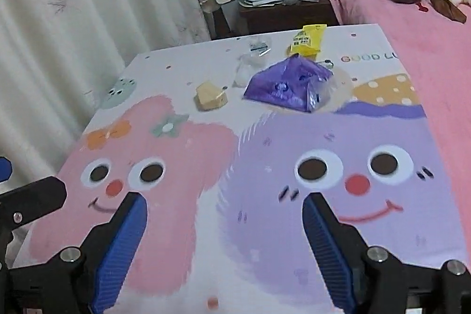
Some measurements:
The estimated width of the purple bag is one hundred thirty-one millimetres.
